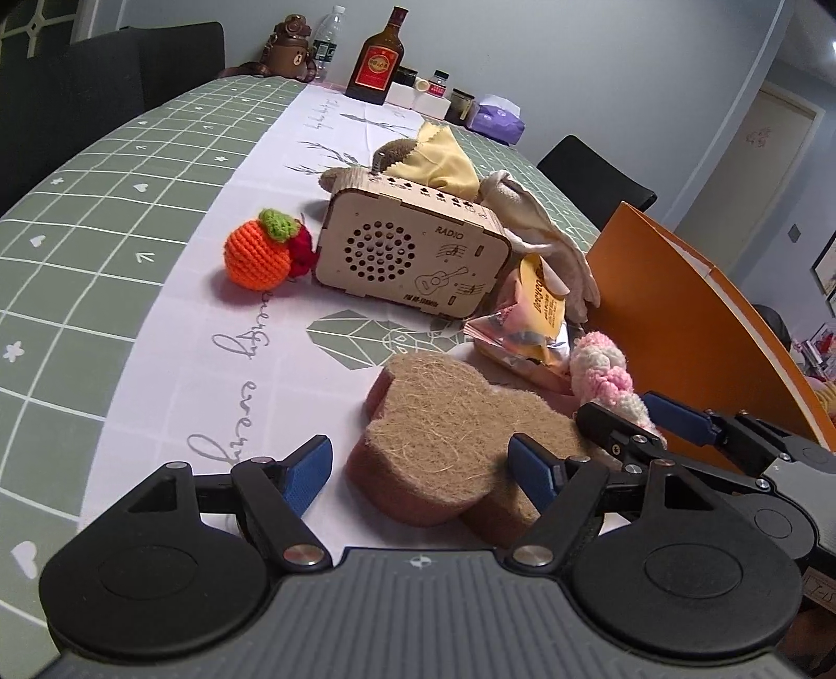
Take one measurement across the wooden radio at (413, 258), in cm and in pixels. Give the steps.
Physical size ≈ 7.9 cm
Edges: (403, 304), (431, 188)
Size in the image = √((431 - 403)² + (304 - 188)²) = 119 px
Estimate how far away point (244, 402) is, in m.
0.167
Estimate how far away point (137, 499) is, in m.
0.070
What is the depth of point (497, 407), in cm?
17.8
